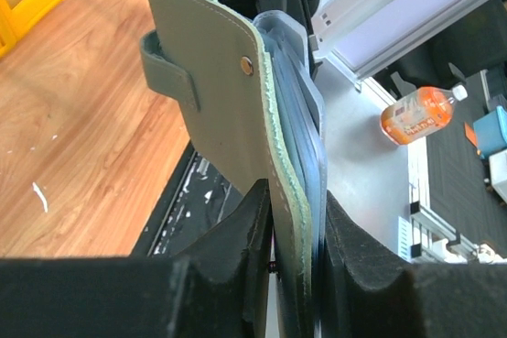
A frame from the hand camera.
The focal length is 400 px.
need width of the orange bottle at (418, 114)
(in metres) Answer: 0.105
